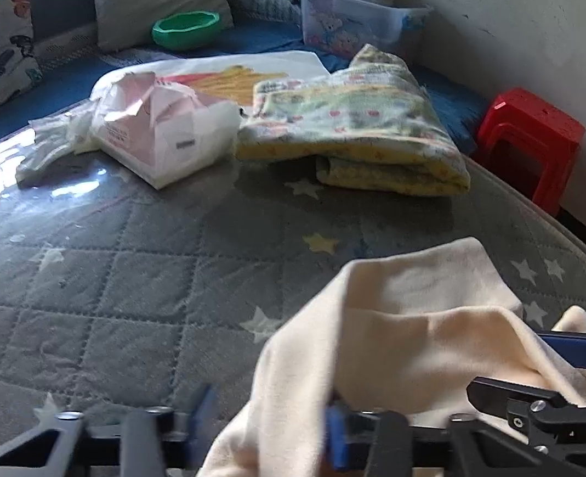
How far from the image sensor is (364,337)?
0.192 metres

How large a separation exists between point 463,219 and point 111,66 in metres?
1.450

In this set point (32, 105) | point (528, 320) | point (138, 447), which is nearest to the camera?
point (138, 447)

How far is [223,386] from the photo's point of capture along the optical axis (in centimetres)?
19.2

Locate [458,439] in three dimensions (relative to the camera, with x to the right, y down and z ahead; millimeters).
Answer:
(38, 44, 79)

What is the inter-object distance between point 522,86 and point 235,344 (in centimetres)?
143.4

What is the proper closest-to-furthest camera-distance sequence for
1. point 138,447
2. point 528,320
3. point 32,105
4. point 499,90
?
1. point 138,447
2. point 528,320
3. point 32,105
4. point 499,90

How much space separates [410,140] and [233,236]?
0.501 feet

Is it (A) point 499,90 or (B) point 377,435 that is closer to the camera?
(B) point 377,435

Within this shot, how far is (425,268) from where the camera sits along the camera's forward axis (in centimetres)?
25.2

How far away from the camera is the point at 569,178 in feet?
3.935

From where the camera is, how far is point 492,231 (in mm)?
300

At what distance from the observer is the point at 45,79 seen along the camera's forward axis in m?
1.277

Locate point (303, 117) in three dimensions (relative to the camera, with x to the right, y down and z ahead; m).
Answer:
(0.010, -0.109, 0.357)

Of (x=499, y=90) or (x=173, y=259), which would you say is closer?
(x=173, y=259)

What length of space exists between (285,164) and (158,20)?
1523mm

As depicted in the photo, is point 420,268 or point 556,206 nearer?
point 420,268

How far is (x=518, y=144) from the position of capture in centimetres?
102.5

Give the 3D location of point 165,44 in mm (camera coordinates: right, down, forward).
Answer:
(-457, -741, 1350)

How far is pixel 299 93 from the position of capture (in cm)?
38.7

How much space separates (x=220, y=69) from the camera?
1.553 feet

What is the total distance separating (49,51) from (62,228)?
1.535 m

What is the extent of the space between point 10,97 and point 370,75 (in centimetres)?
140.7
